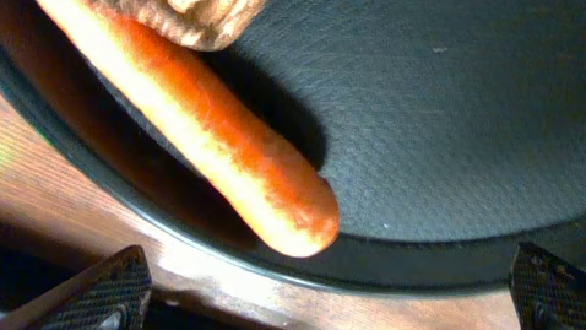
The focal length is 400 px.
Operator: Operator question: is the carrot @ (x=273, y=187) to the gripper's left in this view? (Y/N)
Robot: Y
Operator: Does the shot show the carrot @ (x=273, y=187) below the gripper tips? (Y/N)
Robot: N
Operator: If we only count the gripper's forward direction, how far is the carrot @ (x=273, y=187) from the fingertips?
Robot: 0.041 m
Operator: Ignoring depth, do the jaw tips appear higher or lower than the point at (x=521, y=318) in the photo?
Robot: higher
